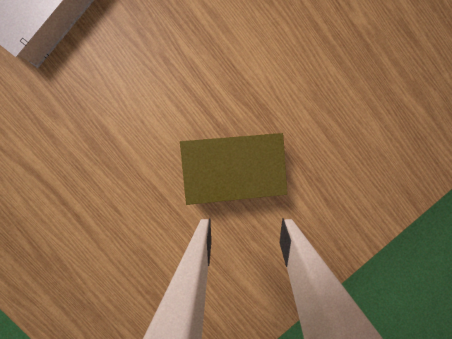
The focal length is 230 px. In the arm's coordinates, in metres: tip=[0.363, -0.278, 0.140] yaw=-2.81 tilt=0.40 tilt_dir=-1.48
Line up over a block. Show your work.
Block: at (234, 168)
Going straight down, the gripper lands at: (227, 196)
Offset right in the image ≈ 0.002 m
Offset up in the image ≈ 0.031 m
Image right, in the arm's axes = (cos(yaw), sin(yaw)) = (cos(-2.81), sin(-2.81)) = (-0.946, -0.326)
Image up, in the arm's axes = (-sin(yaw), cos(yaw)) = (0.326, -0.946)
Move = offset right · image right + offset up · image up = 0.002 · (-0.946, -0.326) + 0.031 · (0.326, -0.946) = (0.008, -0.030) m
Goal = tip + move = (0.363, -0.278) + (0.008, -0.030) = (0.371, -0.308) m
Length of the move = √(0.008² + (-0.030)²) = 0.031 m
Already lined up (within 0.02 m)? 0.031 ≥ 0.02, so no
